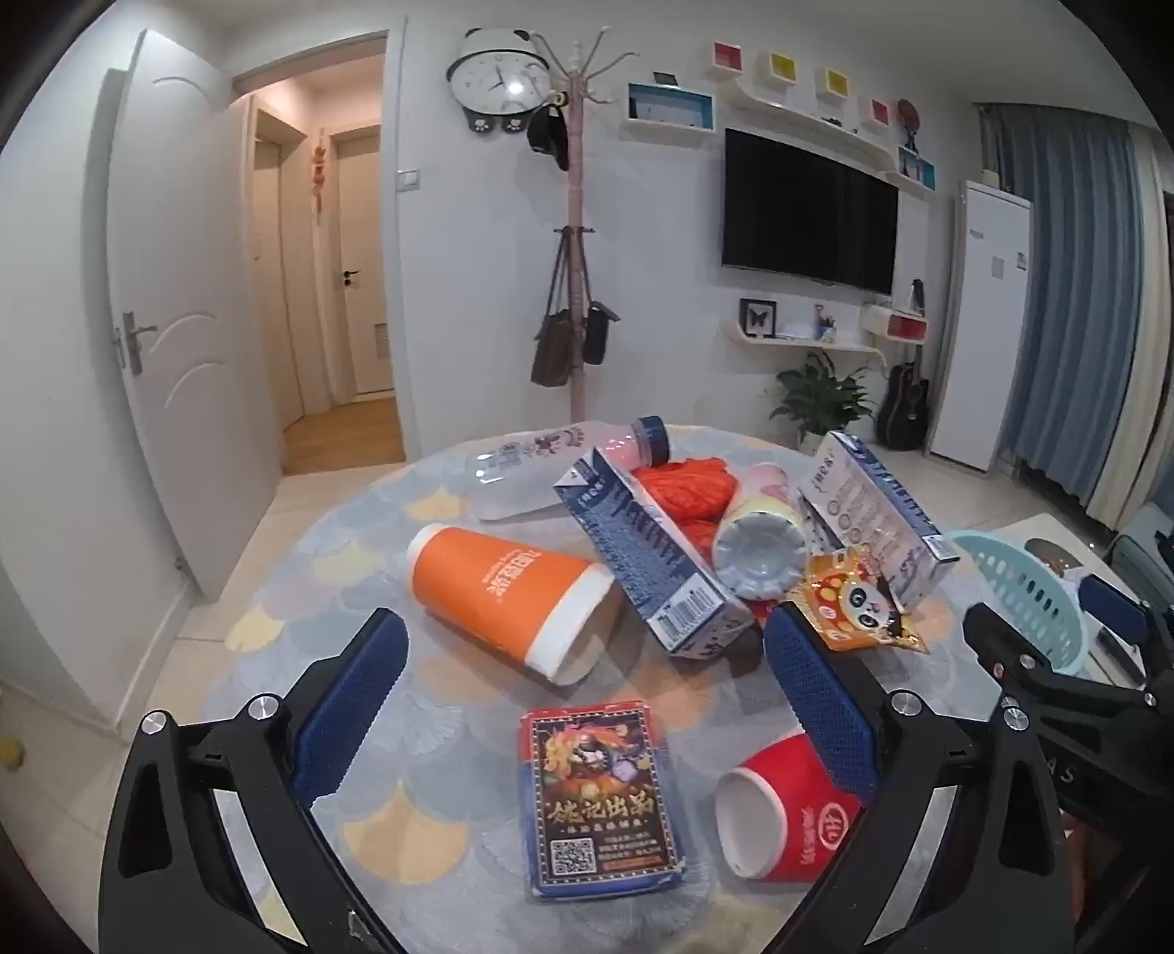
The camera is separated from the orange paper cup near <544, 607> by 210 mm.
